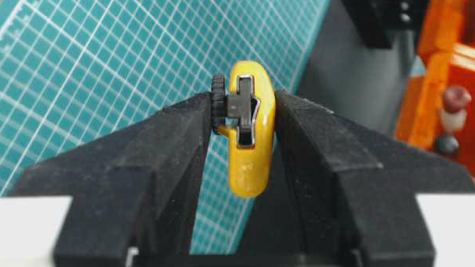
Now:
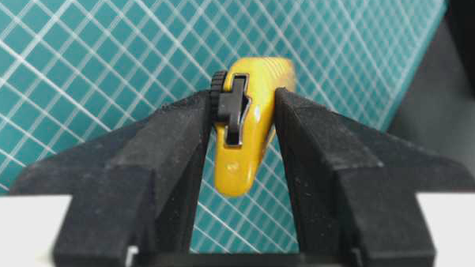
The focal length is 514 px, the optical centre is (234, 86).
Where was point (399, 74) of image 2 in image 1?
[306, 34]
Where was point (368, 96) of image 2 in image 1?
[286, 52]
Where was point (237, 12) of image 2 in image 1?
[197, 5]
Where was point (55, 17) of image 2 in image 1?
[98, 22]
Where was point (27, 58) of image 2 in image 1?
[86, 48]
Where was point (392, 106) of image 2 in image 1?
[304, 57]
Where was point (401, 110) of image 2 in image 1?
[311, 60]
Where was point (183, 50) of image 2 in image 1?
[168, 33]
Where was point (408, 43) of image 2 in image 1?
[311, 12]
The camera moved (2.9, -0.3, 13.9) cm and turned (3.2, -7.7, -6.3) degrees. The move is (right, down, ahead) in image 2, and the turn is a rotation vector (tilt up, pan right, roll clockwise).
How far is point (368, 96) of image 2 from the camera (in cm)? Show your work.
Same point in image 1: (286, 52)
Lens distortion: small
With the camera's turn undone = (286, 52) rotated by (-3.2, 7.7, 6.3) degrees = (359, 90)
Parallax in x = 359 - 368 = -9 px, too small to triangulate
Depth: about 34.2 cm
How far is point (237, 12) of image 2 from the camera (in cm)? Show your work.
Same point in image 1: (197, 5)
Lens distortion: small
With the camera's turn undone = (197, 5) rotated by (-3.2, 7.7, 6.3) degrees = (274, 34)
Parallax in x = 274 - 237 = 37 px
Pixels from centre = 274 - 234 = 40 px
Depth = (focal length * move right - pixels from centre * move ahead) / parallax = (514 * 2.9 - 40 * 13.9) / 37 = (1490.6 - 556) / 37 = 934.6 / 37 = 25.3 cm
